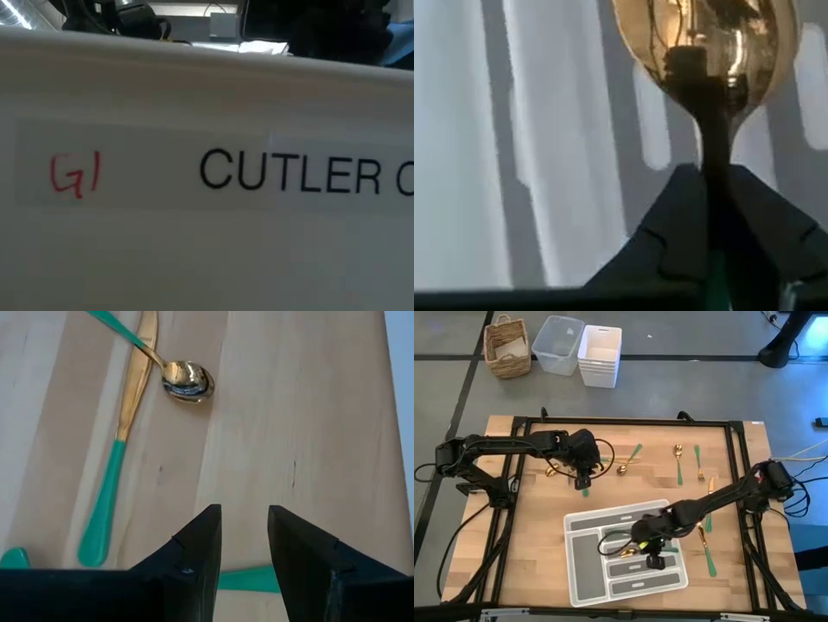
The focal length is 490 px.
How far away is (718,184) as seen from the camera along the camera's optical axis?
94mm

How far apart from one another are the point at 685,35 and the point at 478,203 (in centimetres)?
12.9

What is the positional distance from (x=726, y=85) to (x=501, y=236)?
0.14 meters

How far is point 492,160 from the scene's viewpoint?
0.671 feet

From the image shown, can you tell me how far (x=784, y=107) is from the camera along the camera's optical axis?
6.31 inches

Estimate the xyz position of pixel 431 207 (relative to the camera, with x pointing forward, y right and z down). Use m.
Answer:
(0.184, -0.067, 0.018)

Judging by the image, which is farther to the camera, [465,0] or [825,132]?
[465,0]

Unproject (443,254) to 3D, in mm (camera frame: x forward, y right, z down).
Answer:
(186, -63, 35)

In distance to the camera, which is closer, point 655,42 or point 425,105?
point 655,42

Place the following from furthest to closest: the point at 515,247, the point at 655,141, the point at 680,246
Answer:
1. the point at 515,247
2. the point at 655,141
3. the point at 680,246

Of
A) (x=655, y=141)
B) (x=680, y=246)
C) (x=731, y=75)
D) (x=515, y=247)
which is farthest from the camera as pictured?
(x=515, y=247)

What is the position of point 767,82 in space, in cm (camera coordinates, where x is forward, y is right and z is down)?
(9.6, 3.0, -1.5)

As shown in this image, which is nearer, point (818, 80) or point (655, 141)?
point (818, 80)

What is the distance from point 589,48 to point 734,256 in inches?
4.61

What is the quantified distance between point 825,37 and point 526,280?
145 mm

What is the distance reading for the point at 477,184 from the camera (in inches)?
7.80

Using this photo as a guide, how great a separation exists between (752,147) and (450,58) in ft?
0.39

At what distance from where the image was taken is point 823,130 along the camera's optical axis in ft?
0.51

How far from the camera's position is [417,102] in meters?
0.18

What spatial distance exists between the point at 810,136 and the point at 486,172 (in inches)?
4.91

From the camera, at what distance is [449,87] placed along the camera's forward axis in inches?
7.54

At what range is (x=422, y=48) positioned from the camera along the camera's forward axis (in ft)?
0.61

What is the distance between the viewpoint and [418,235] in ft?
0.60
